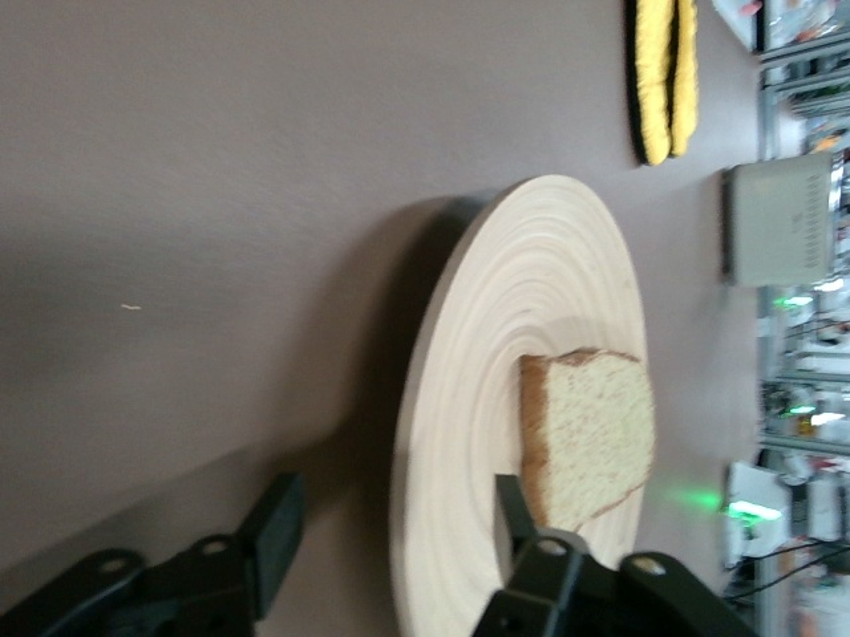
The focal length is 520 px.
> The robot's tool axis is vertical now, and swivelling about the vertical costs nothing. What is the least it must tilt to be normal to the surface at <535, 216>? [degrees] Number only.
23
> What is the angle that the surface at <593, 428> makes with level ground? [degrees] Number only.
11
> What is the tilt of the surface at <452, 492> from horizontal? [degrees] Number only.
13
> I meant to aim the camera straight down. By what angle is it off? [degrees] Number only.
52
